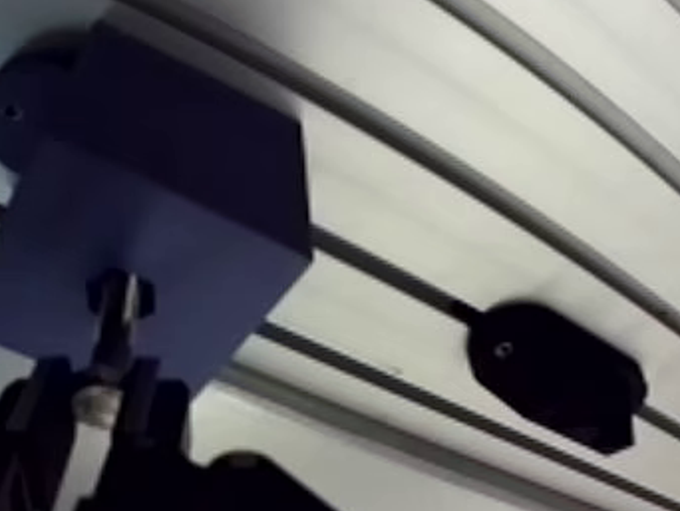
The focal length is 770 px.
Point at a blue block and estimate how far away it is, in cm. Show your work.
Location: (154, 158)
Endpoints: (18, 181), (309, 239)
Apparent size = √((309 - 18)² + (239 - 181)²) = 297 px
Actual size ≈ 7.5 cm
Distance = focal length × actual size / apparent size = 770 × 7.5 / 297 = 19.4 cm
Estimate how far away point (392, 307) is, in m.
0.299
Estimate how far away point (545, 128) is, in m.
0.239
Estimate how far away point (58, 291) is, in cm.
20.1
